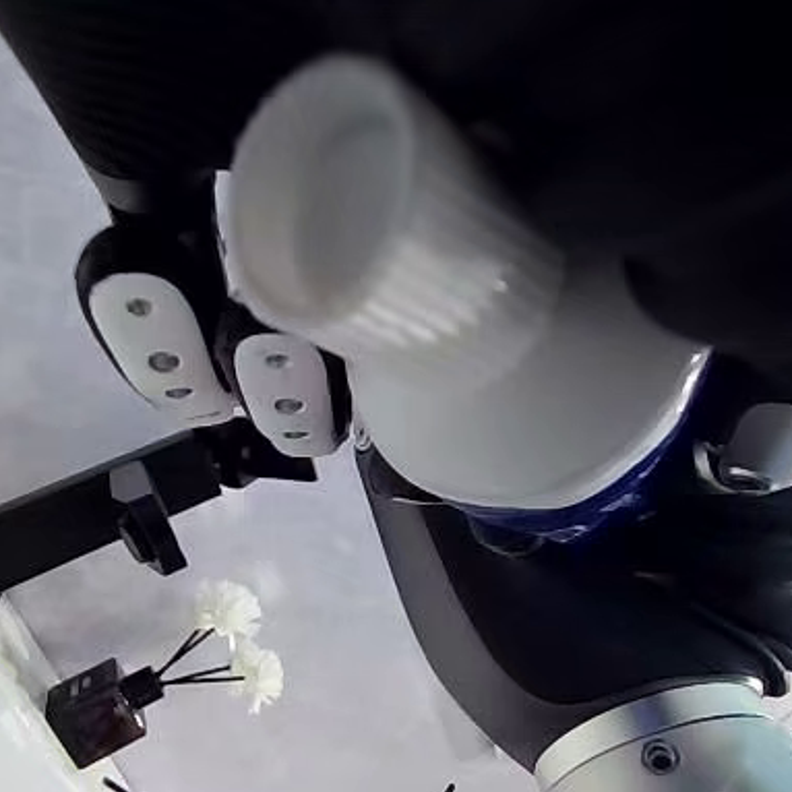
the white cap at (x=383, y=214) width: 3.6 cm
